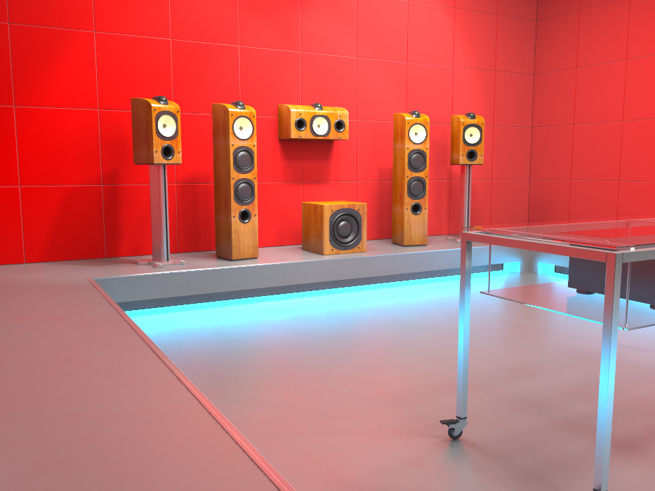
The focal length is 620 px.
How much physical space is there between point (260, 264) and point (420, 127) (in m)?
1.72

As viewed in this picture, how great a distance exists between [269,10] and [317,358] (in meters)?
2.92

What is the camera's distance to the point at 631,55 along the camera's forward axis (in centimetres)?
508

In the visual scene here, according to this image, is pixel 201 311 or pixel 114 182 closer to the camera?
pixel 201 311

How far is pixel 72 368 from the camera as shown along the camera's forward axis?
1.95m

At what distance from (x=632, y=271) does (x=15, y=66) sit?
373 cm

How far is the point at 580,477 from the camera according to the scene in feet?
5.77

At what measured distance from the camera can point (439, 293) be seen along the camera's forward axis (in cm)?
431

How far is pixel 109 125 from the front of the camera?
13.8 ft

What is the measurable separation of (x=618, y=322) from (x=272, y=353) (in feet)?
5.63

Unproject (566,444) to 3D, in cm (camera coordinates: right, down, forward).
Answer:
(76, 63, 197)

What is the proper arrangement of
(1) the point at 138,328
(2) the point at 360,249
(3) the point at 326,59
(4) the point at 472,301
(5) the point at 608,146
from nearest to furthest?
(1) the point at 138,328 < (4) the point at 472,301 < (2) the point at 360,249 < (3) the point at 326,59 < (5) the point at 608,146

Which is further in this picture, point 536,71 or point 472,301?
point 536,71

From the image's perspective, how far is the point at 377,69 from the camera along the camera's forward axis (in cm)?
515

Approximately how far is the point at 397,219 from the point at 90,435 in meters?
3.71

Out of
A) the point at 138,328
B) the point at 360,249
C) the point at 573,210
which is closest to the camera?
the point at 138,328

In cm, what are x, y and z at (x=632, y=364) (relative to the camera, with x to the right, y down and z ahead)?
(136, 53, 276)

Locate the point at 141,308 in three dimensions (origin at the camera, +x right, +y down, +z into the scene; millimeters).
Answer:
(-1149, 388, 3857)

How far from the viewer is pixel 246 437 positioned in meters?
2.03

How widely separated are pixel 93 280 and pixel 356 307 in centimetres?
155

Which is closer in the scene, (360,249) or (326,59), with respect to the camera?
(360,249)

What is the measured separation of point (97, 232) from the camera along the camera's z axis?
4.25 metres

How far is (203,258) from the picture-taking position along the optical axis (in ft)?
14.0
